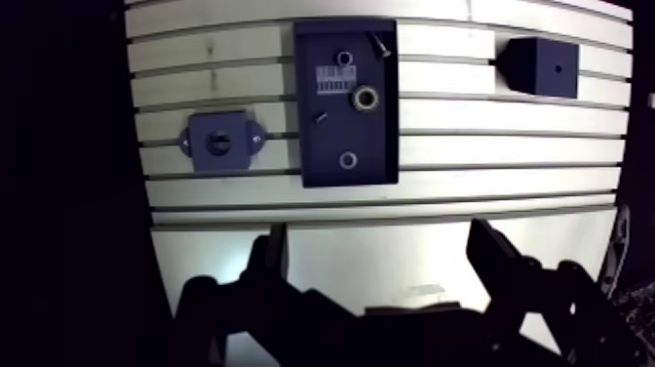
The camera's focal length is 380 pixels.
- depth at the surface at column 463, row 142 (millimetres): 491
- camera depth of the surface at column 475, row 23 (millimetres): 445
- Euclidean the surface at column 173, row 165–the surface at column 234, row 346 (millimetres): 331
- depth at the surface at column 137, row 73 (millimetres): 469
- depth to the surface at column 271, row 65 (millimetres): 460
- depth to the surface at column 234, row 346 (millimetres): 604
